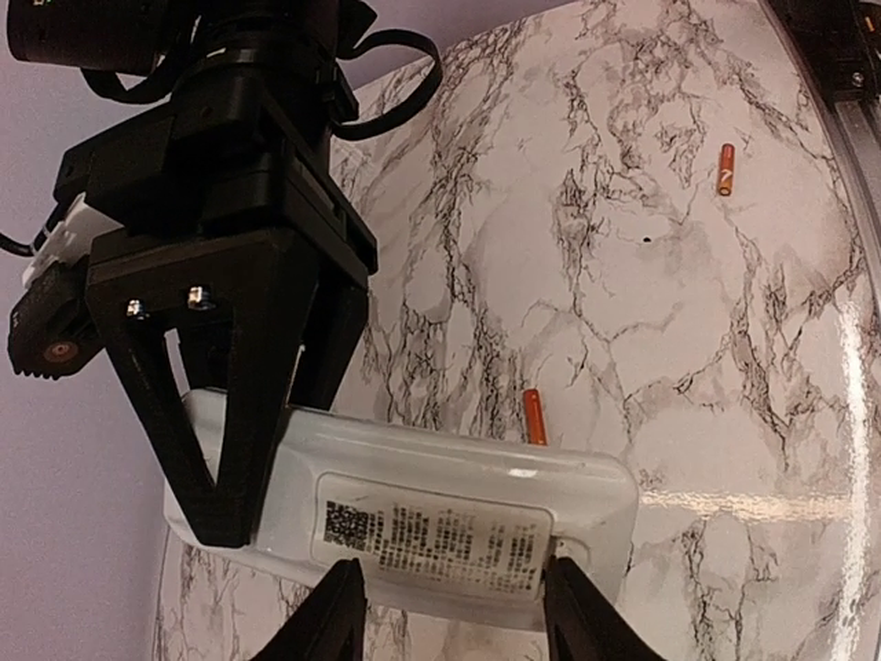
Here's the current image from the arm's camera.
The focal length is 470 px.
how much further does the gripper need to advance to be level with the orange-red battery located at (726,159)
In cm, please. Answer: Estimated 24.1 centimetres.
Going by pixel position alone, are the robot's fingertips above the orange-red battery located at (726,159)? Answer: No.
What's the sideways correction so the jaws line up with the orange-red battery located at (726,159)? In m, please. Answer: Around 0.196 metres to the right.
